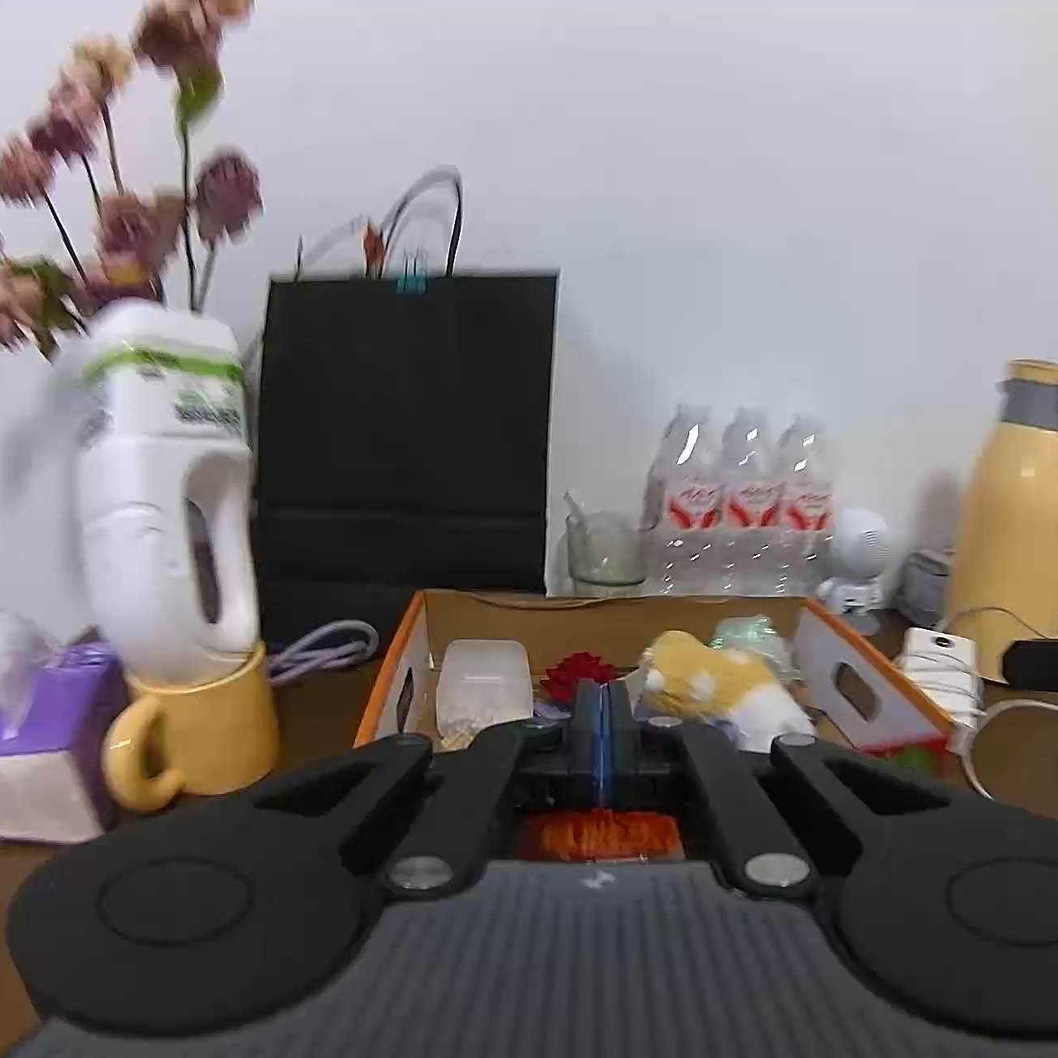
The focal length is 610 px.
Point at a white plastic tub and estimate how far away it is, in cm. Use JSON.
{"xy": [483, 680], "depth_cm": 38.9}
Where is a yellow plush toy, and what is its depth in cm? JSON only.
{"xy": [707, 672], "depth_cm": 38.6}
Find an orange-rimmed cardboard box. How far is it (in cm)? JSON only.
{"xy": [841, 643], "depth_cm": 44.1}
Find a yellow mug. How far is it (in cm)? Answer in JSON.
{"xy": [196, 725], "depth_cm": 27.5}
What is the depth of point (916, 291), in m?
0.590
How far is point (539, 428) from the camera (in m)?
0.468
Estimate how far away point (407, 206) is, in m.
0.499
